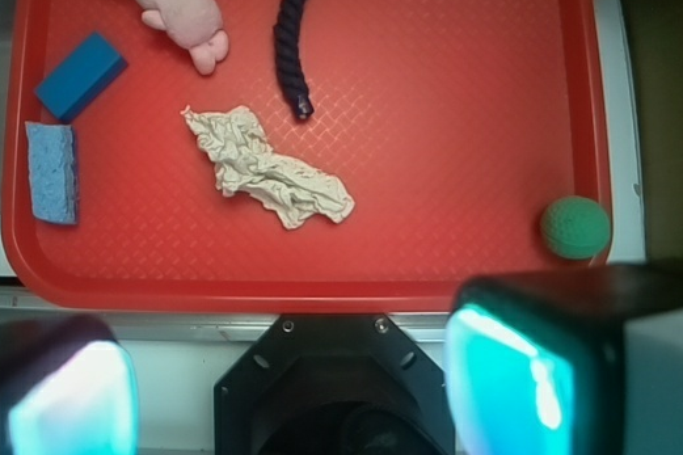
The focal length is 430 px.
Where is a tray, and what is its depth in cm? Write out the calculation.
Location: (290, 287)
Edge pixels: (9, 97), (601, 97)
Size in pixels = 601 - 9 = 592 px
Actual size ≈ 40.7 cm
Depth = focal length * actual size / size in pixels = 430 * 40.7 / 592 = 29.6 cm
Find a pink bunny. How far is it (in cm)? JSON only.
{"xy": [175, 3], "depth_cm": 27.4}
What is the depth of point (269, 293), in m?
0.281
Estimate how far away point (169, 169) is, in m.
0.295
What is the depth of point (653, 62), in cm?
29.6
